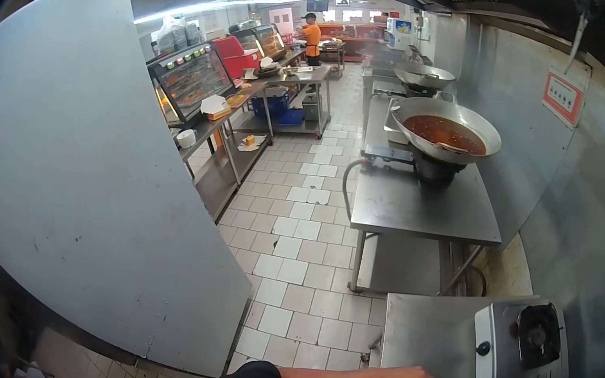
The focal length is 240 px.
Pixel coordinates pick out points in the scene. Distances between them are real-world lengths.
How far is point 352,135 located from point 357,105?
2.241ft

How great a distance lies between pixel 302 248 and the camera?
1.746 meters

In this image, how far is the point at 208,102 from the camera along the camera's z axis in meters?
1.699

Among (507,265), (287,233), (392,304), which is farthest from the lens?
(287,233)

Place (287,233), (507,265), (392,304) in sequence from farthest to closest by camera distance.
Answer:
(287,233), (507,265), (392,304)

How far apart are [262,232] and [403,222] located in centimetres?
122.9

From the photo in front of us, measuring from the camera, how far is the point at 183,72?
65.36 inches

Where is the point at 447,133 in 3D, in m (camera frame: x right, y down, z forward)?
(0.660, -0.268, 0.946)

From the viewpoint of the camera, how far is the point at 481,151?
33.15 inches

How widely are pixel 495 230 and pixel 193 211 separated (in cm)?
127.9

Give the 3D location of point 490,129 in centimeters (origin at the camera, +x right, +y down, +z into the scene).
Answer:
(86.2, -29.8, 83.9)

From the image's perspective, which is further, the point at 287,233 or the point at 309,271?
the point at 287,233

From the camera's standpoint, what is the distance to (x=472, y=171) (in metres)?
1.056

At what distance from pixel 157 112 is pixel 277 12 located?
515.3 centimetres

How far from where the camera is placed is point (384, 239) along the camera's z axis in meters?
1.494

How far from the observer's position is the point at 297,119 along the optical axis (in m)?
2.666

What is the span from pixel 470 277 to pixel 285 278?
131.2 cm

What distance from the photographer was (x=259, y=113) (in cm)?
290.7

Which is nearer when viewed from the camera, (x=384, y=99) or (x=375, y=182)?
(x=375, y=182)

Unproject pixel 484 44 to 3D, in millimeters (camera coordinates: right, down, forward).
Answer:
(1224, -1043, 1074)

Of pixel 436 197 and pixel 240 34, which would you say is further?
pixel 240 34

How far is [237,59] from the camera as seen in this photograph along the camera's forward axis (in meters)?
2.337

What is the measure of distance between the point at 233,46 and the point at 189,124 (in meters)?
1.256
